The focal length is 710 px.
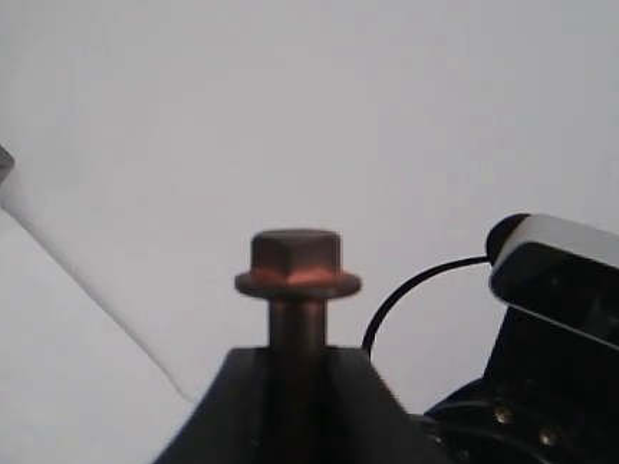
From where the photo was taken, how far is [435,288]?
0.69m

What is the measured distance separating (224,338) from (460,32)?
38.9 cm

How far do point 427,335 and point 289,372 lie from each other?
1.988 ft

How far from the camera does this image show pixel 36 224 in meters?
0.80

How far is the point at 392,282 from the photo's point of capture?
70.0cm

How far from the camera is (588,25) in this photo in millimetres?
618

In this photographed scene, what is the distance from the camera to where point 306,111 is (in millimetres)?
697

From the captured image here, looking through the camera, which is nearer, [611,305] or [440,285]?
[611,305]

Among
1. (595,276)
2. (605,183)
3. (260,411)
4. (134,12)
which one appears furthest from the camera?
(134,12)

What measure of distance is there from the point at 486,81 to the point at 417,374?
288 mm

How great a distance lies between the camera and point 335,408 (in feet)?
0.32

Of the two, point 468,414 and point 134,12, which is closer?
point 468,414

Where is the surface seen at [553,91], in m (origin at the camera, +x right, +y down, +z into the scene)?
(0.215, -0.125, 0.633)

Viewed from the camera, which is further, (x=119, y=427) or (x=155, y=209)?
(x=155, y=209)

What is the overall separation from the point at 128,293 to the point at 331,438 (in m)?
0.71

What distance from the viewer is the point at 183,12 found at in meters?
0.72

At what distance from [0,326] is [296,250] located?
2.085 ft

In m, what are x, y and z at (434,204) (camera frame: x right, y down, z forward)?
(0.119, -0.026, 0.678)

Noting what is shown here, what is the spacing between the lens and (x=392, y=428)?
8.9 cm

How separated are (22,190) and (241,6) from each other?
33.1 cm

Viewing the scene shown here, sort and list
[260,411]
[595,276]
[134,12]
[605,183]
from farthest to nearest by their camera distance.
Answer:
[134,12], [605,183], [595,276], [260,411]

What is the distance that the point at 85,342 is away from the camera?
0.74m

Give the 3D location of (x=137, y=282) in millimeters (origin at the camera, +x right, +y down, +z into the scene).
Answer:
(-190, 55, 776)
